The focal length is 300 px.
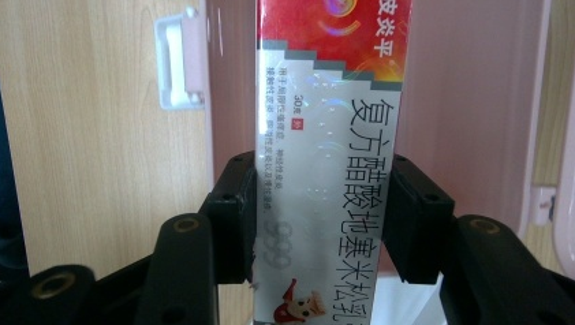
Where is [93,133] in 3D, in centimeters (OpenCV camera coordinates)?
(-16.9, -2.6, 25.6)

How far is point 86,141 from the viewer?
0.257 metres

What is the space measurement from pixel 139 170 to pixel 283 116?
0.230m

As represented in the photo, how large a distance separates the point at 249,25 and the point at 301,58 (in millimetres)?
202

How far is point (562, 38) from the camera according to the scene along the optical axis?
26.4 cm

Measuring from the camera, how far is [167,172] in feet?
0.867

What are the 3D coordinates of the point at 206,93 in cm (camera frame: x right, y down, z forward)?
(-3.7, -3.1, 13.5)

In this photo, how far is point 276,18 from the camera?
6.9 centimetres

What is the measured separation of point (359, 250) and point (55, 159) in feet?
0.940

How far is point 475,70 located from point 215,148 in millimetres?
235

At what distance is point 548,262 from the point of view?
0.298 m

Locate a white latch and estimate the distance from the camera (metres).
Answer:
(175,63), 0.147 metres

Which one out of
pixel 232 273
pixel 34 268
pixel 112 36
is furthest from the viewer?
pixel 34 268

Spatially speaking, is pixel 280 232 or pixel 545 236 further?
pixel 545 236

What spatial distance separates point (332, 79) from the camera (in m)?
0.071

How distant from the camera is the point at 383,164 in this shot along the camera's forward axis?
0.249ft

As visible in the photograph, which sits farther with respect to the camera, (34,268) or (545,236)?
(545,236)

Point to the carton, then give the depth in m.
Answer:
(328,154), 0.076 m

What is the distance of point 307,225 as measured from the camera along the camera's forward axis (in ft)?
0.263
